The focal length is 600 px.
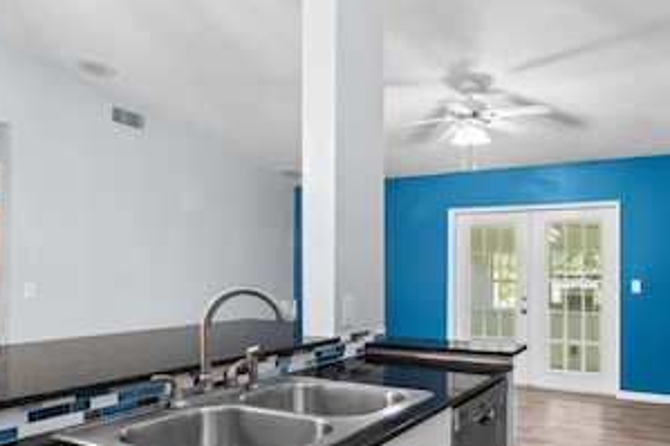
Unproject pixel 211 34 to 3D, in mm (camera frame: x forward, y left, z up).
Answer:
(4023, 779, 1189)

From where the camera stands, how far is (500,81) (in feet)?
13.2

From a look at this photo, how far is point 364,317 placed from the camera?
2335 millimetres

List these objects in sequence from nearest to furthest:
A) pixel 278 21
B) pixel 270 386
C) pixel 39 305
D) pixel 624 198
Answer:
pixel 270 386
pixel 278 21
pixel 39 305
pixel 624 198

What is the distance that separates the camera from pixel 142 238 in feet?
17.5

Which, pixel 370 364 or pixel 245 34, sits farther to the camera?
pixel 245 34

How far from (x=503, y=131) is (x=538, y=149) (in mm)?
577

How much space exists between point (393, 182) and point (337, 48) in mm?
4636

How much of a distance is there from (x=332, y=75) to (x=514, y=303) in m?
4.44

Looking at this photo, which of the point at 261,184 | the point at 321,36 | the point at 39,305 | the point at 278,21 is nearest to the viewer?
the point at 321,36

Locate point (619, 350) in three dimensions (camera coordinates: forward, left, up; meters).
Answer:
(5.29, -2.63, -1.19)

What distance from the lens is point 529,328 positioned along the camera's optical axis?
5838 millimetres

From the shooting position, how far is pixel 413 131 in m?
5.18

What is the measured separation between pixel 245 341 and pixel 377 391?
1.80 feet

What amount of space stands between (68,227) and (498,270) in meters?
4.03

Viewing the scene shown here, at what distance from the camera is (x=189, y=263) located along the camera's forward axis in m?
5.78

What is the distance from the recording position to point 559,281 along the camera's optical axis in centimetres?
577

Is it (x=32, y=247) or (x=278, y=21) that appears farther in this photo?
(x=32, y=247)

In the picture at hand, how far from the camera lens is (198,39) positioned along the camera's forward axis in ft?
13.5

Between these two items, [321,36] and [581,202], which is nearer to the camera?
[321,36]

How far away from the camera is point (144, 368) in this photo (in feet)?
4.97

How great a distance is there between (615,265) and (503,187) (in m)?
1.34

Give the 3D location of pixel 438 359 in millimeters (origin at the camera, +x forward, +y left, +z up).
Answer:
(2318, -414, -550)
